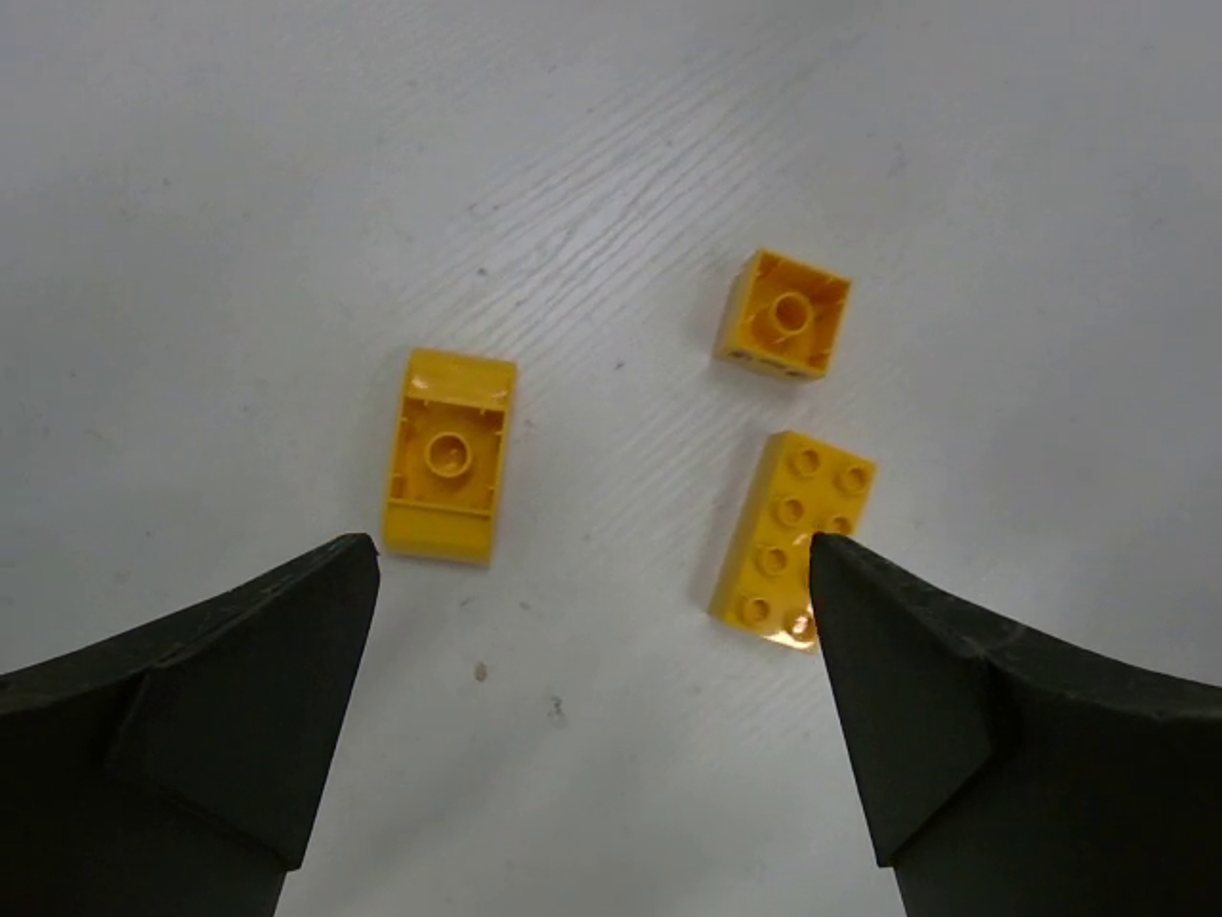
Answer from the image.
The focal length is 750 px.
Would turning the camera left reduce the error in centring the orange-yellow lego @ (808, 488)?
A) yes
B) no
B
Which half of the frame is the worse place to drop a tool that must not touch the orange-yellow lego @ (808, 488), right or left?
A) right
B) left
A
